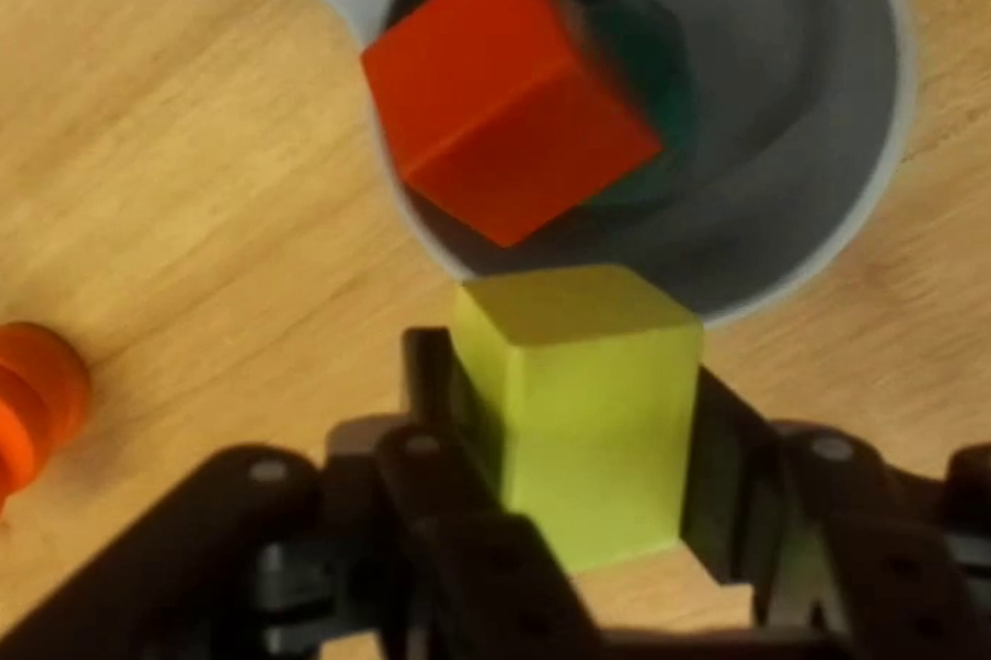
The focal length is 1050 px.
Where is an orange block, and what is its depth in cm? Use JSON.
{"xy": [499, 95], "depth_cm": 15.5}
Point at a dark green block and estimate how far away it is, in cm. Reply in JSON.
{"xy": [650, 66], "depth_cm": 19.9}
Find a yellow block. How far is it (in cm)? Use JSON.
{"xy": [600, 433], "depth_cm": 14.2}
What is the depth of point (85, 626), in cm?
9.4
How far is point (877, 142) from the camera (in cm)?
16.9
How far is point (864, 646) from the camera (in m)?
0.09
